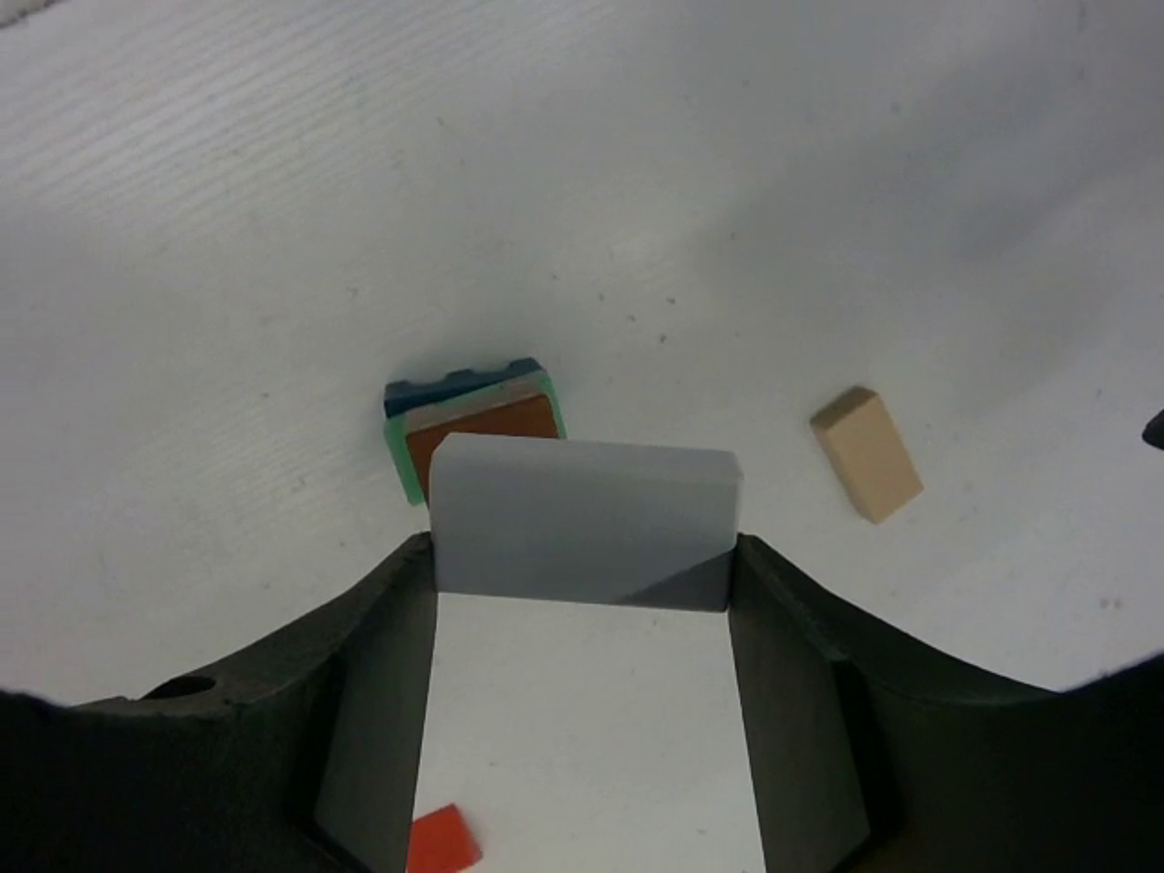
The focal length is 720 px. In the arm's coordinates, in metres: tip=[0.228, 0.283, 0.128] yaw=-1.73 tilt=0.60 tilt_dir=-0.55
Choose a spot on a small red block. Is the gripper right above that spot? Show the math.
Small red block: pixel (442, 846)
Going straight down, the gripper lands at: (589, 533)
Error right in the image ≈ -0.038 m
Error up in the image ≈ -0.216 m
Image right, in the arm's axes = (cos(yaw), sin(yaw)) = (cos(-1.73), sin(-1.73)) = (-0.159, -0.987)
Image up, in the arm's axes = (-sin(yaw), cos(yaw)) = (0.987, -0.159)
Move = error right * image right + error up * image up = -0.038 * (-0.159, -0.987) + (-0.216) * (0.987, -0.159) = (-0.207, 0.072) m
Goal = tip + move = (0.228, 0.283) + (-0.207, 0.072) = (0.021, 0.355) m
Distance to move = sqrt((-0.207)^2 + 0.072^2) = 0.219 m
Lined up (within 0.02 m)? 0.219 >= 0.02, so no
